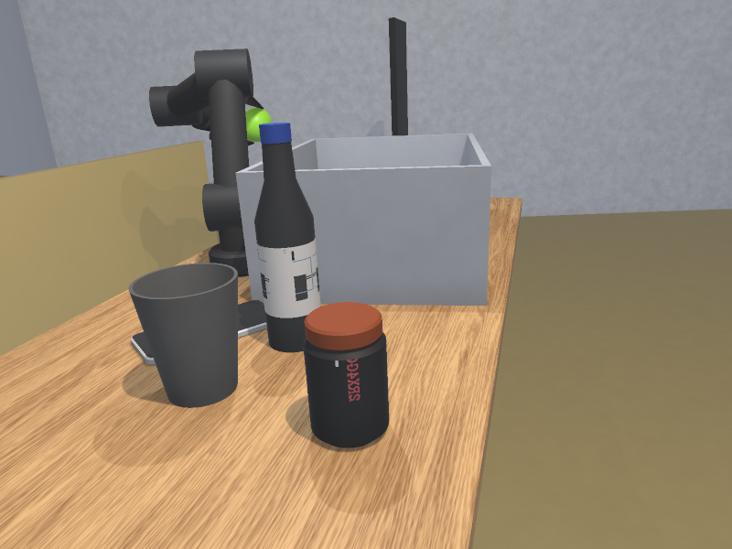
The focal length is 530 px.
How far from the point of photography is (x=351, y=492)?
364mm

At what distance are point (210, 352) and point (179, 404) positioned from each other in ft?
0.20

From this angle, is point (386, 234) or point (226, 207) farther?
point (226, 207)

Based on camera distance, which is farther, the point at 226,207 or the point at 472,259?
the point at 226,207

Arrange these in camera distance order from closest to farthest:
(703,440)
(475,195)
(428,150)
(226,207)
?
(475,195) → (226,207) → (428,150) → (703,440)

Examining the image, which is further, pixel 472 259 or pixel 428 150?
pixel 428 150

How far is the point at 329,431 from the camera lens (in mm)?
400

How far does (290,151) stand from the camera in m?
0.52

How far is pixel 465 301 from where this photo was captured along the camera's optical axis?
654 millimetres

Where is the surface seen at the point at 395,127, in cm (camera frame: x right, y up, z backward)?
(14.7, 72.7, -262.9)

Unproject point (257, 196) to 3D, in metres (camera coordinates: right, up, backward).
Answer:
(-0.131, 0.095, -0.644)

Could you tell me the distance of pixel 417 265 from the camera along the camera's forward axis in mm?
647

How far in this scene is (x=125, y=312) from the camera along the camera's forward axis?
68.6cm

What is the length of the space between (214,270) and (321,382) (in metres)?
0.18

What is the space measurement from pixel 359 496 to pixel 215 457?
12.0 centimetres

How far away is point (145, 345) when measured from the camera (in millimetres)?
574

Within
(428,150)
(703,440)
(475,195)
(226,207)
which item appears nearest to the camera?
(475,195)

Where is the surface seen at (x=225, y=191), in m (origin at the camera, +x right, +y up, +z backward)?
(-0.204, 0.120, -0.771)

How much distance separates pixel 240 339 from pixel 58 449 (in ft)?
0.70

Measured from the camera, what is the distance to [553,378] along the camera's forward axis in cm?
198.8

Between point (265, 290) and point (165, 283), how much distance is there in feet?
0.33

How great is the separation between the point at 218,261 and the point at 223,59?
0.30 metres

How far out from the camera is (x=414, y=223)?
62.9 centimetres
